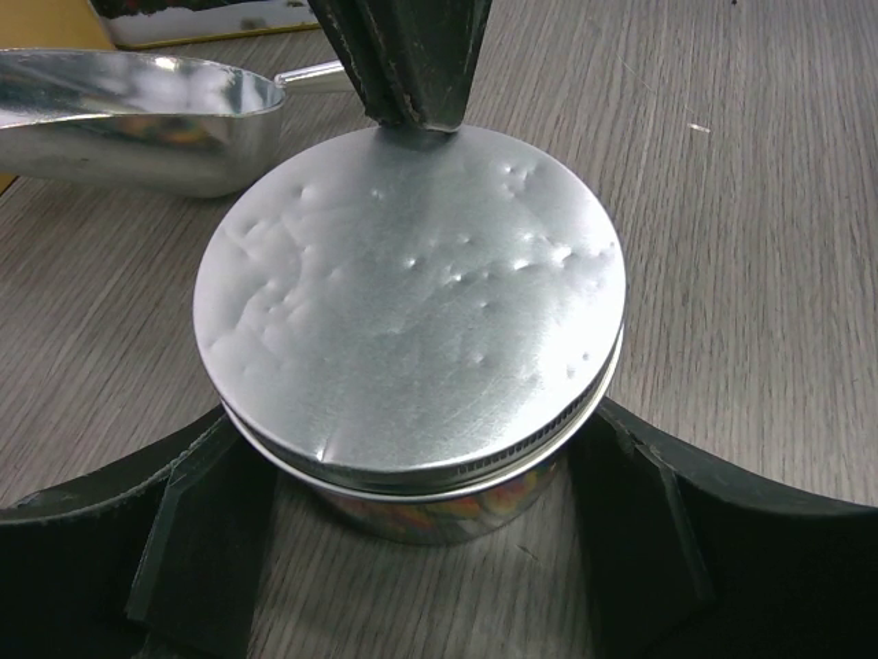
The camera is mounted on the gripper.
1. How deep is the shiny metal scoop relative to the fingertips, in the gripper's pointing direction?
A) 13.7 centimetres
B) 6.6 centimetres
B)
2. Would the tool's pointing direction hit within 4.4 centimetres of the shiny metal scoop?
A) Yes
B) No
B)
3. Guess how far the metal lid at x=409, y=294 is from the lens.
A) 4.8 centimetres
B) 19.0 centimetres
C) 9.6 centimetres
C)
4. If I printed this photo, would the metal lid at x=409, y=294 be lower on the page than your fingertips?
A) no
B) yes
A)
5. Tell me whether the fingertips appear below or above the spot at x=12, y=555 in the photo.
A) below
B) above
B)
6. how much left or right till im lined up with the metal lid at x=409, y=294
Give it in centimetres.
left 0.2 centimetres
